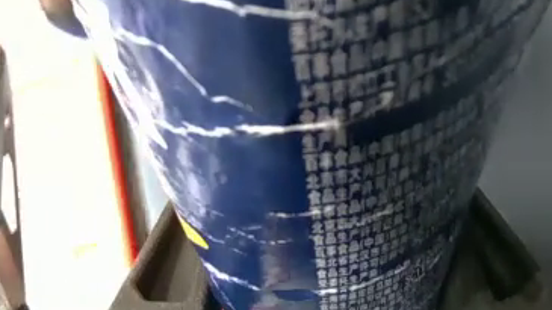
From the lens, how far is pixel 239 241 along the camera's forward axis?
0.222 ft

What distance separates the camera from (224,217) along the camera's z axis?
2.52 inches

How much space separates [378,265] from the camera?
0.237 feet

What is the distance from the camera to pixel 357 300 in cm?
7.9

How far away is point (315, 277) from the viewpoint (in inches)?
2.86

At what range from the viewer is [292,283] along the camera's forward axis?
74mm

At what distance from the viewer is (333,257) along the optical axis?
2.70 inches

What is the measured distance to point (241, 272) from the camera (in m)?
0.074

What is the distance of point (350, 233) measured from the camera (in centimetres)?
6.5
